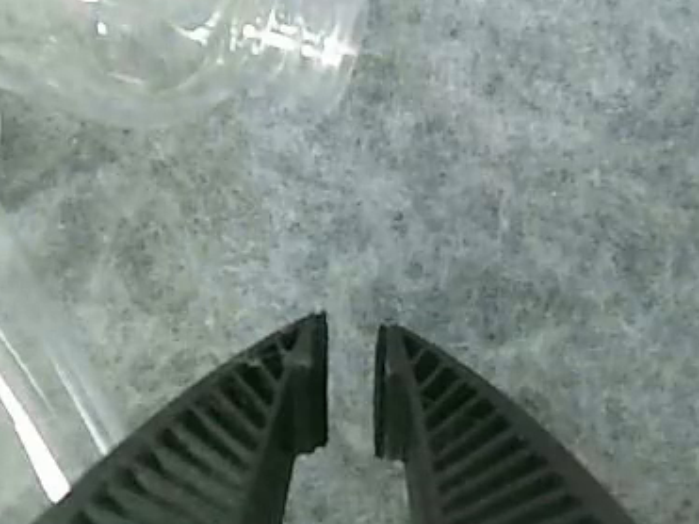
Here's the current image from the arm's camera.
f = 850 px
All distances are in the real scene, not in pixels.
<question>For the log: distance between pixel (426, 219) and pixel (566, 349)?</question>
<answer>They're about 3.3 centimeters apart.</answer>
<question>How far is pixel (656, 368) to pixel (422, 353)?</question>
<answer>Best guess: 4.7 centimeters.</answer>
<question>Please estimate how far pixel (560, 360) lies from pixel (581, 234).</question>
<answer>Roughly 2.2 centimeters in a straight line.</answer>
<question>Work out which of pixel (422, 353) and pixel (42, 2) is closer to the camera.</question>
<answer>Should be pixel (422, 353).</answer>
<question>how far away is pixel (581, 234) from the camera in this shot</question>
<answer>It's about 14.6 centimeters away.</answer>
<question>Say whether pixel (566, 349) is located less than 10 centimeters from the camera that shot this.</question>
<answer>no</answer>
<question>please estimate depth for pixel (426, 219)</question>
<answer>I'd estimate 14.7 centimeters.</answer>
